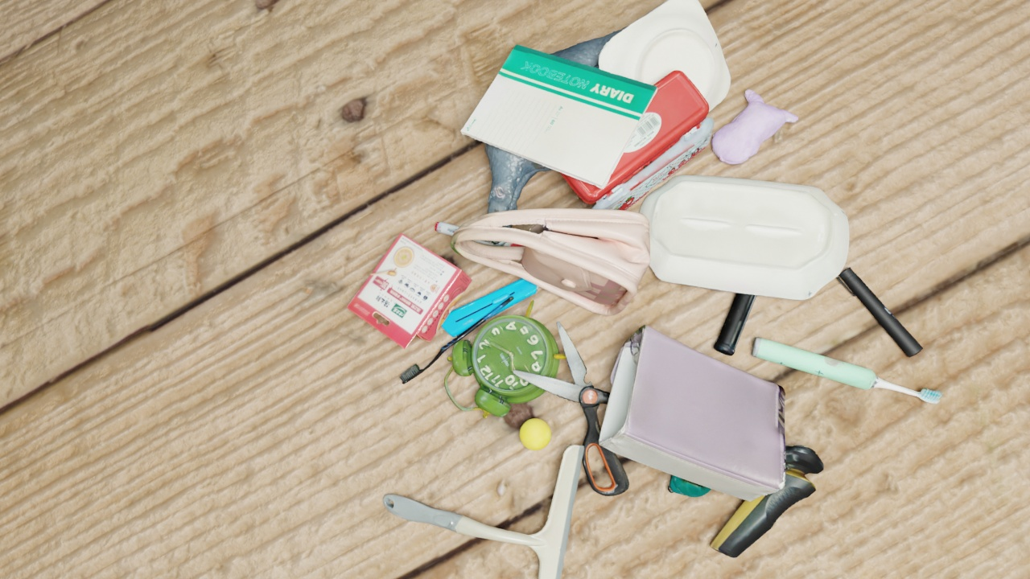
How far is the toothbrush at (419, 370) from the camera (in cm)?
97.9
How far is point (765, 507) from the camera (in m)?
0.851
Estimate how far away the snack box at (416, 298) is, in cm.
98.8
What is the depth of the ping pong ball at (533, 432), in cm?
93.5
